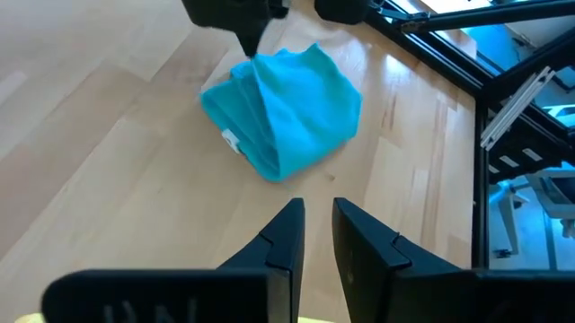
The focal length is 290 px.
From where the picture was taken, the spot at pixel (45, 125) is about 25.8 cm away.
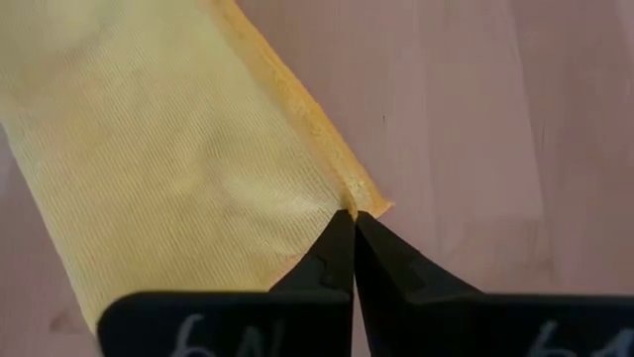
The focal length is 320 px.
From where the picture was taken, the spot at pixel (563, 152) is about 14.6 cm away.
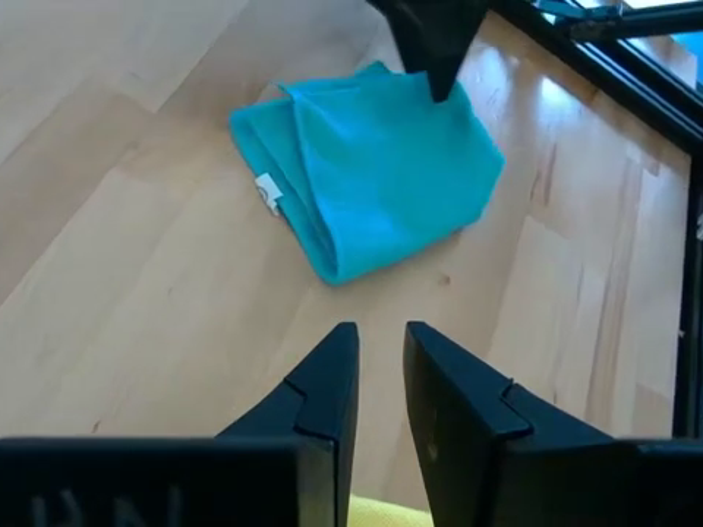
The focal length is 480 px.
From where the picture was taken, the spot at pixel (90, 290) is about 25.9 cm away.
